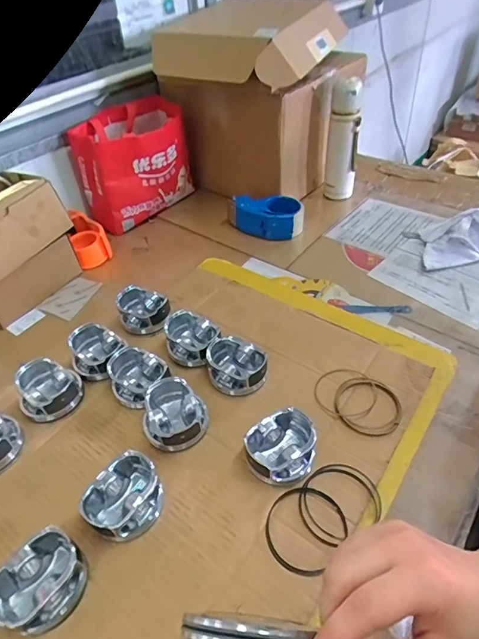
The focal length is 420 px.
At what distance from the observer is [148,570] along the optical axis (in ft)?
1.445

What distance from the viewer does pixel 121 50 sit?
868 mm

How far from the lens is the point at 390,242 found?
827 mm

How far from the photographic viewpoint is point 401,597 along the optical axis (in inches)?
7.92

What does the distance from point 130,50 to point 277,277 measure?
0.572 m

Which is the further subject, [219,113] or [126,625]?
[219,113]

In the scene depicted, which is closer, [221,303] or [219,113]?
[221,303]

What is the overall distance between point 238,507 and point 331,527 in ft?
0.348

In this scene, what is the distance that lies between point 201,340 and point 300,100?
0.505 meters

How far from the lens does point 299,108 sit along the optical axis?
0.804 metres

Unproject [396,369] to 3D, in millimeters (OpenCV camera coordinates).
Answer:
(232, 74, 612)

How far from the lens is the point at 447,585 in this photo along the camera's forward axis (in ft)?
0.670

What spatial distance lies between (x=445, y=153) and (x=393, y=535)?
217.0cm

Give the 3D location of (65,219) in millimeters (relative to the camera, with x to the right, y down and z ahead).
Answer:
(-307, -176, 734)

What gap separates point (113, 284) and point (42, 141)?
297 mm

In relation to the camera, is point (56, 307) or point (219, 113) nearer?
point (56, 307)

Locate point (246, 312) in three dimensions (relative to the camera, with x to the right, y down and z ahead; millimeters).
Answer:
(12, -13, 716)

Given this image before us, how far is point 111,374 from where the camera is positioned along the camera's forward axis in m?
0.584

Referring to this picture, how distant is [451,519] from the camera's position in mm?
472

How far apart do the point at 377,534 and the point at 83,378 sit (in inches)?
19.86

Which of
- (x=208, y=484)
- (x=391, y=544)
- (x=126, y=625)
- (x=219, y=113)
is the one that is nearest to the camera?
(x=391, y=544)

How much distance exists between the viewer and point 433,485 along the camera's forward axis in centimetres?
49.9

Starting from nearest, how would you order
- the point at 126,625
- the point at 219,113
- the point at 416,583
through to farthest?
the point at 416,583
the point at 126,625
the point at 219,113
